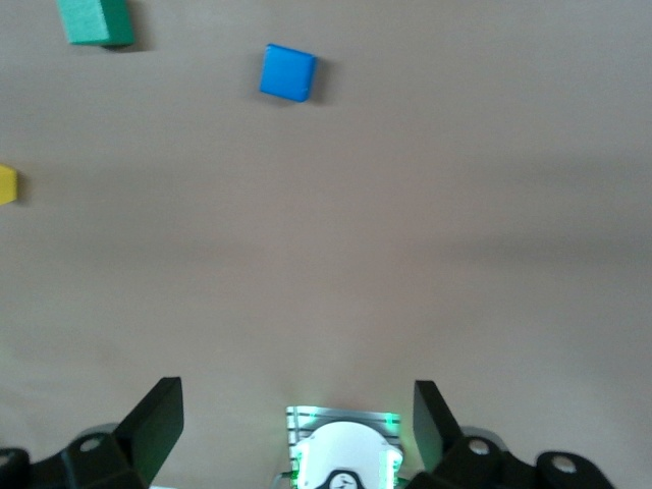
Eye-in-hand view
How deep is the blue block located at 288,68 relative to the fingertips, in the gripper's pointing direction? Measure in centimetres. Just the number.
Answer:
28.1
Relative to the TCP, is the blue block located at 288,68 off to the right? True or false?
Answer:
False.
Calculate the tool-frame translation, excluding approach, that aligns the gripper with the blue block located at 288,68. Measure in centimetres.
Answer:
2.9 left, 21.7 up
